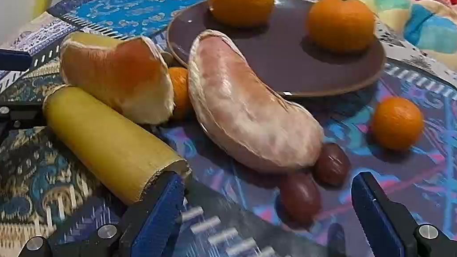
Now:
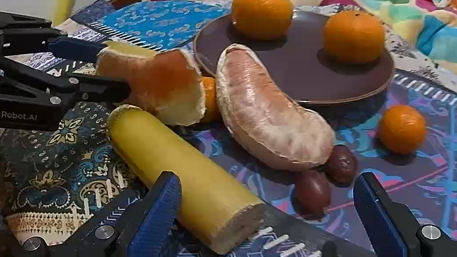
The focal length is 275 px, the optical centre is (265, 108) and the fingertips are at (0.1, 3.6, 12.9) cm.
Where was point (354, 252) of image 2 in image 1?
out of view
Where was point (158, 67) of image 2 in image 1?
[120, 59]
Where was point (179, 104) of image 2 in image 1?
[145, 100]
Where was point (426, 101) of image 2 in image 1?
[419, 93]
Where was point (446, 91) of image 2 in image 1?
[440, 81]
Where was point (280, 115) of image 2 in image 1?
[261, 110]
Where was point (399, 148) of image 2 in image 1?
[394, 144]
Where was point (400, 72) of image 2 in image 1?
[391, 62]
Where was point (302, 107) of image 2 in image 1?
[285, 100]
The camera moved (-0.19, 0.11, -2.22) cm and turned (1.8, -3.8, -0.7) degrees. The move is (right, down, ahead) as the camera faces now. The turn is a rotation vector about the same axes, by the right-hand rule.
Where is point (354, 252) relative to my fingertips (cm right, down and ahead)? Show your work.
Match in image 1: out of view, so can't triangulate
Depth by eye ≈ 12.9 cm
Right of the camera ≈ 4.8 cm
Down from the camera ≈ 7.9 cm
Offset = (right, down, depth) - fingertips = (4.8, 7.9, 12.9) - (0.1, 3.6, 12.9) = (4.7, 4.3, 0.0) cm
Between the fingers? no
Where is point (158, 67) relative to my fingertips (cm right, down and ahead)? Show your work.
Match in image 1: (120, 59)
Lens distortion: too large to triangulate
Depth by eye ≈ 16.3 cm
Right of the camera ≈ -6.8 cm
Down from the camera ≈ -2.6 cm
Offset = (right, down, depth) - fingertips = (-6.8, -2.6, 16.3) - (0.1, 3.6, 12.9) = (-6.9, -6.2, 3.4) cm
Between the fingers? no
